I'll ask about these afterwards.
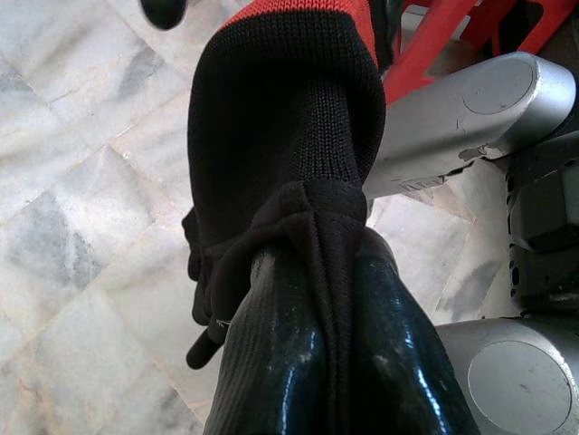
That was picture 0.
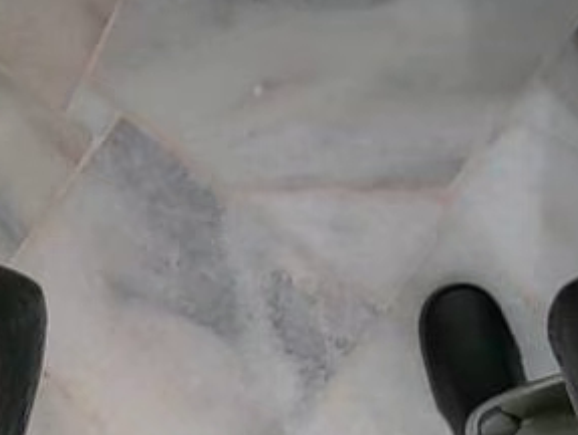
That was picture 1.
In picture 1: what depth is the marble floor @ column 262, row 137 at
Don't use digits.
Sixty-five centimetres
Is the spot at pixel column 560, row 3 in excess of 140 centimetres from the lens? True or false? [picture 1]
False
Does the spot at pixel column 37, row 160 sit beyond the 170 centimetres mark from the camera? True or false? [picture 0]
False
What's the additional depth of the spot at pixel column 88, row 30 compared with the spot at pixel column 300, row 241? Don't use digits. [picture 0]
Ninety-five centimetres
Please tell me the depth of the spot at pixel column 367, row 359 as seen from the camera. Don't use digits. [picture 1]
Sixty-four centimetres
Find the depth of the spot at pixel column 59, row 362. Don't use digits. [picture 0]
Seventy-six centimetres
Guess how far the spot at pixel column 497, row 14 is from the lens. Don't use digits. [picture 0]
Ninety-six centimetres
